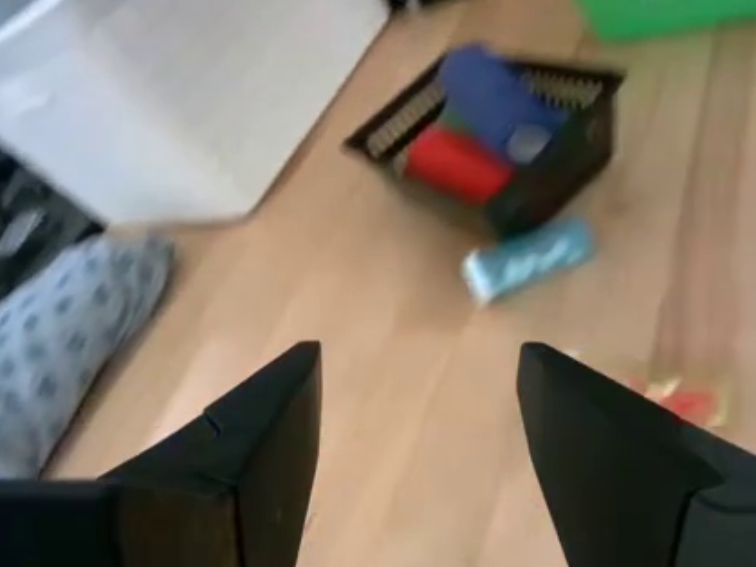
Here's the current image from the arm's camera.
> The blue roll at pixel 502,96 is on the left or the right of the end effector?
Right.
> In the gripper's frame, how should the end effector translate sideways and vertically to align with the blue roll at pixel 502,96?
The gripper should go 7.0 cm right and 3.3 cm up.
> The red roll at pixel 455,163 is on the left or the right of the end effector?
Right.
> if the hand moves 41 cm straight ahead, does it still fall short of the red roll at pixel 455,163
no
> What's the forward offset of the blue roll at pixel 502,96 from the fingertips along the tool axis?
24.9 cm from the fingertips.
